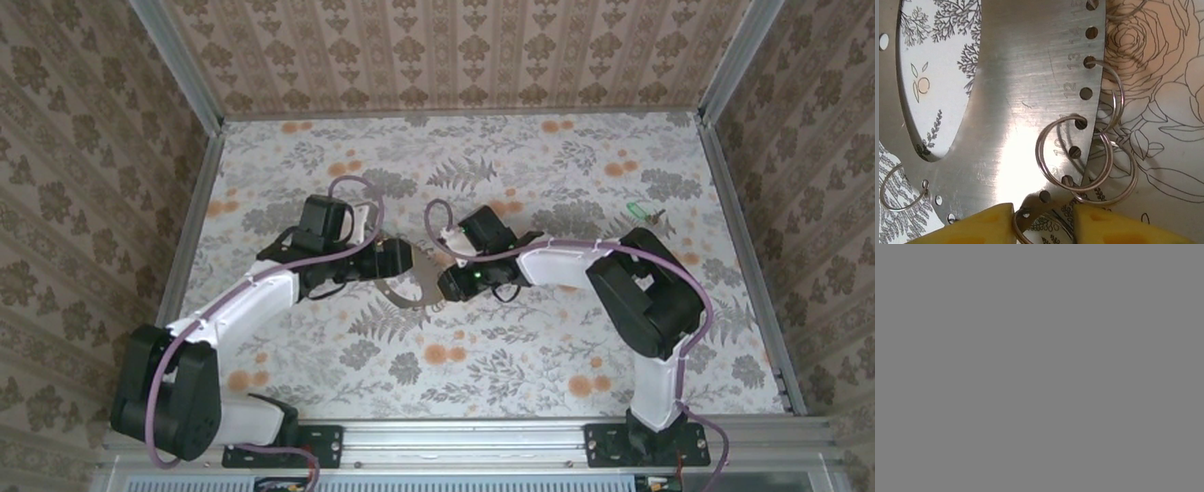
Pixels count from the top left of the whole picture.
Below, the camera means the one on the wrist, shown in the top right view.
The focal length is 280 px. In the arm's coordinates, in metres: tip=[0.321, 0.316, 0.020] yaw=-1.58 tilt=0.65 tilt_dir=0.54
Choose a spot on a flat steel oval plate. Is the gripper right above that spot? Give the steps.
Flat steel oval plate: pixel (1019, 49)
Spot straight below the gripper: (1047, 214)
Error right in the image ≈ -0.010 m
Error up in the image ≈ 0.060 m
Image right, in the arm's axes = (cos(yaw), sin(yaw)) = (cos(-1.58), sin(-1.58)) = (-0.009, -1.000)
Image up, in the arm's axes = (-sin(yaw), cos(yaw)) = (1.000, -0.009)
Move = error right * image right + error up * image up = -0.010 * (-0.009, -1.000) + 0.060 * (1.000, -0.009) = (0.060, 0.009) m
New position = tip + move = (0.321, 0.316) + (0.060, 0.009) = (0.381, 0.325) m
Distance to move = sqrt(0.060^2 + 0.009^2) = 0.061 m
Lined up (within 0.02 m)? 0.061 >= 0.02, so no
